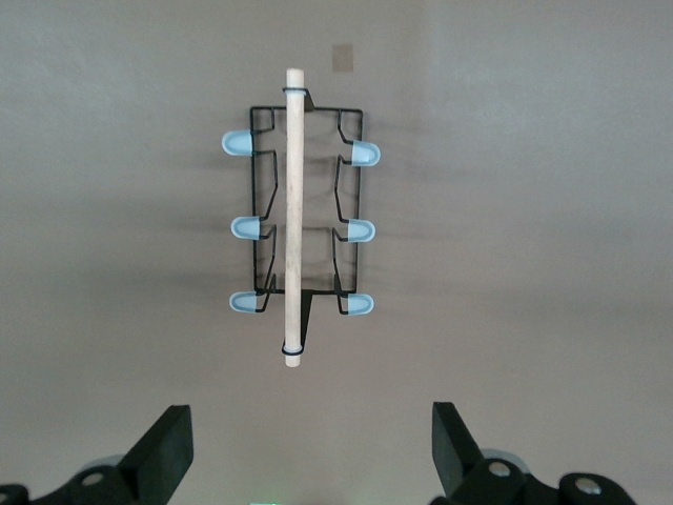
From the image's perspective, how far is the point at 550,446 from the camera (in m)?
0.608

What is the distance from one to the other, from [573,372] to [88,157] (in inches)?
27.56

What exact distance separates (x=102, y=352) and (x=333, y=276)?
1.094 feet

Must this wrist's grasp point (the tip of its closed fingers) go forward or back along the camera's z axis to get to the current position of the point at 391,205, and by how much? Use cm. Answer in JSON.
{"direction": "forward", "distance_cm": 34.3}

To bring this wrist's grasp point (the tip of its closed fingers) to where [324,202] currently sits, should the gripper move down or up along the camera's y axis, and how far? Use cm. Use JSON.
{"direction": "up", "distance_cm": 13.0}

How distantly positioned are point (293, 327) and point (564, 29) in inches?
17.56

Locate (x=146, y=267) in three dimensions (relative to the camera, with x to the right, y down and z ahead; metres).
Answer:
(-0.248, 0.014, 0.521)

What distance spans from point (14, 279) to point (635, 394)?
86.9 centimetres

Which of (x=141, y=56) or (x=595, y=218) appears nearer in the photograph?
(x=141, y=56)

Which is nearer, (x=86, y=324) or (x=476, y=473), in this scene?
(x=476, y=473)

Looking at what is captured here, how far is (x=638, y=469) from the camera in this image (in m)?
0.623

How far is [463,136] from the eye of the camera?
19.16 inches

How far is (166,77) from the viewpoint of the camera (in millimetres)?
462

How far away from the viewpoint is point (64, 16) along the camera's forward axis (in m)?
0.443

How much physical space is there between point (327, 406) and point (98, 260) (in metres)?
0.364

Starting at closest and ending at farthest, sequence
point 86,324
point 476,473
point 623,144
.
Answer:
point 476,473, point 623,144, point 86,324

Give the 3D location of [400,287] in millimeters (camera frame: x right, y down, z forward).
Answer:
(79, 40, 536)

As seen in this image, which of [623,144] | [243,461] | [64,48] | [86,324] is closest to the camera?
[64,48]

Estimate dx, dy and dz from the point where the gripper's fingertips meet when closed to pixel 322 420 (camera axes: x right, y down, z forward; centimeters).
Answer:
(-1.5, 17.3, 42.2)

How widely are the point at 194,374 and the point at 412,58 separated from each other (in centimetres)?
49.2

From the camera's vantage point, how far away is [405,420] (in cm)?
59.0

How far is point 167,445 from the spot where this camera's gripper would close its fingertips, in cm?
5.7

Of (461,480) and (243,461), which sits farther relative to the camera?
(243,461)

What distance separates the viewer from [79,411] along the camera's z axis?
1.882 feet

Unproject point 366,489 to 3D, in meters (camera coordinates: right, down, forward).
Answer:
(0.041, 0.357, 0.622)

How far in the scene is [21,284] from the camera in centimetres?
52.2

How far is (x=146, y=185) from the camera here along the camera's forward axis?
494 mm
